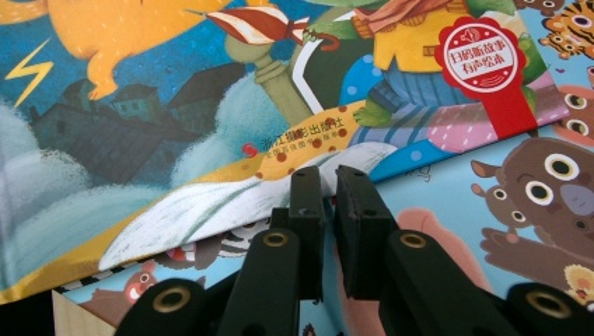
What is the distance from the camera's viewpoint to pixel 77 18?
0.110 meters

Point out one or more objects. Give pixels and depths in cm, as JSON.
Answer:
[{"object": "colourful animal book", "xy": [489, 210], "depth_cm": 10.9}]

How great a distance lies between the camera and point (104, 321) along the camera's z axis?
0.327ft

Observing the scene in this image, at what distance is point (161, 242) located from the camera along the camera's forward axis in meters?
0.094

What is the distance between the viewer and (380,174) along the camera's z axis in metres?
0.103

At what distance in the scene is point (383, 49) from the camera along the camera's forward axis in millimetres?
111

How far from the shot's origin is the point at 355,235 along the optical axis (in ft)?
0.228

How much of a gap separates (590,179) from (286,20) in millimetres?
128

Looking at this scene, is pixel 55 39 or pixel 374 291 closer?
pixel 374 291

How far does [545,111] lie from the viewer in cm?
12.3

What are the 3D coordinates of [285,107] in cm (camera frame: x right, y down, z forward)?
(-0.4, -2.1, 10.5)

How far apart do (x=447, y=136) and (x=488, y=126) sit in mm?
18

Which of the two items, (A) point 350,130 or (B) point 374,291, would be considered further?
(A) point 350,130

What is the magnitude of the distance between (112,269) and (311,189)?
0.241 ft

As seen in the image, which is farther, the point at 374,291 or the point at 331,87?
the point at 331,87

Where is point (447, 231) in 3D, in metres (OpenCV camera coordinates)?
(0.053, 0.022, 0.106)

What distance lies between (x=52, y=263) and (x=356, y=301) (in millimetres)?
95

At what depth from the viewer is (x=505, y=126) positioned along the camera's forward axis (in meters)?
0.114
